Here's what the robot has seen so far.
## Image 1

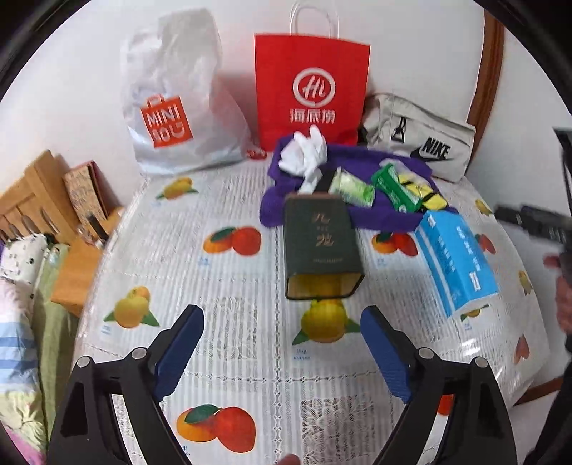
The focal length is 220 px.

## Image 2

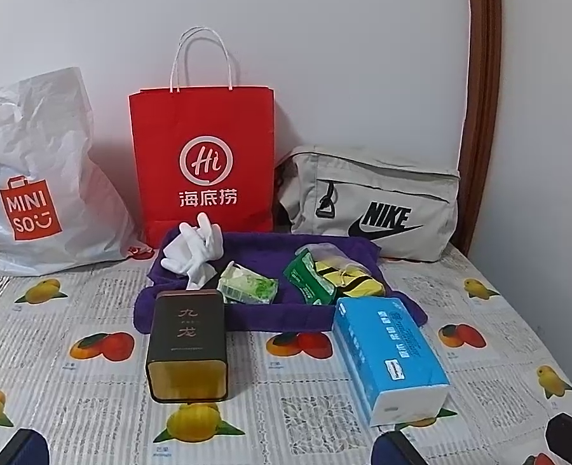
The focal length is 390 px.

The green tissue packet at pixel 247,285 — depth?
It's 505 millimeters away.
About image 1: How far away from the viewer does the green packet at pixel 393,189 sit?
352 millimeters.
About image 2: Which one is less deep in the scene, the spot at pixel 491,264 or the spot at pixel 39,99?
The spot at pixel 39,99 is closer.
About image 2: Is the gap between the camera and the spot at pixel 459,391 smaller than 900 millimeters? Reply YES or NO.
YES.
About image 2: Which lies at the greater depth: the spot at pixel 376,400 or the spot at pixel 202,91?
The spot at pixel 202,91 is deeper.
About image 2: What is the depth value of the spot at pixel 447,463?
322 millimeters.
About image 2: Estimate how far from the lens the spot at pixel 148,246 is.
659 millimeters.
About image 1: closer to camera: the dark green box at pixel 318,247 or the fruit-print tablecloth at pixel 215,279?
That's the dark green box.
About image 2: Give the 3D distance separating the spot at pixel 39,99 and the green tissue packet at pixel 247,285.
My estimate is 382 millimeters.
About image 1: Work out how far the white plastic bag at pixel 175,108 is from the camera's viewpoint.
That's 271 millimeters.
